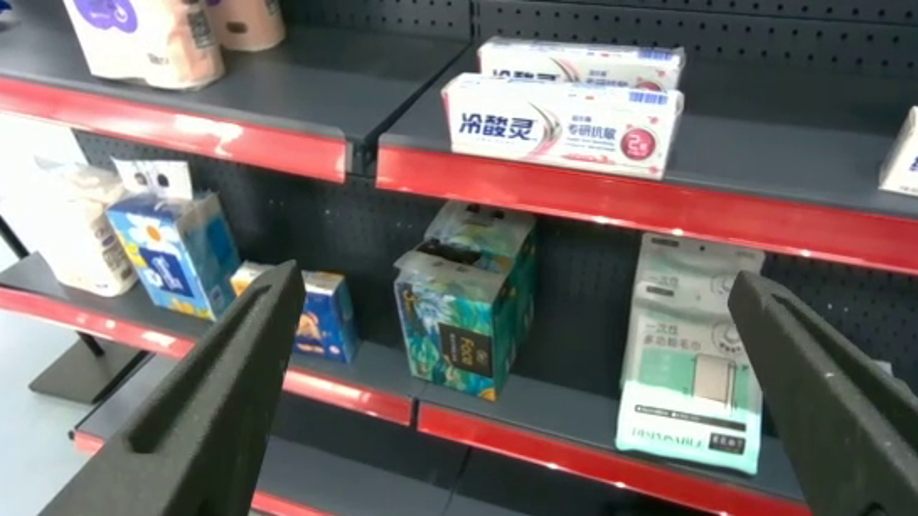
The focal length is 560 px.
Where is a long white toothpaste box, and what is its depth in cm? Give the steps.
Location: (571, 125)
Endpoints: (448, 116), (673, 135)
Size in pixels = √((673 - 448)² + (135 - 116)²) = 226 px
Actual size ≈ 18.9 cm
Distance = focal length × actual size / size in pixels = 560 × 18.9 / 226 = 46.8 cm
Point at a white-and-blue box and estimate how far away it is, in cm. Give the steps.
Location: (174, 236)
Endpoints: (159, 197), (203, 317)
Size in pixels = √((203 - 159)² + (317 - 197)²) = 128 px
Actual size ≈ 19.3 cm
Distance = focal length × actual size / size in pixels = 560 × 19.3 / 128 = 84.4 cm
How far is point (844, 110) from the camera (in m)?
0.549
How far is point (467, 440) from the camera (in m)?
0.757
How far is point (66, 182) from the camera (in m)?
0.861
